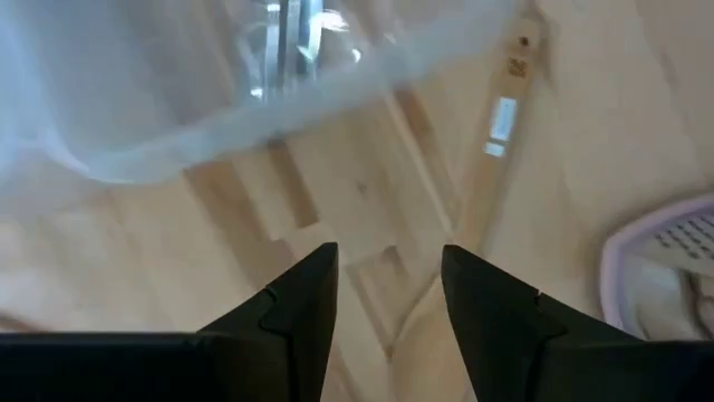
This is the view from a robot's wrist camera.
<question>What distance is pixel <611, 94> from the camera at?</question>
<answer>~0.267 m.</answer>
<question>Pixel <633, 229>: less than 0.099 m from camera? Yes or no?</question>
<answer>No.</answer>
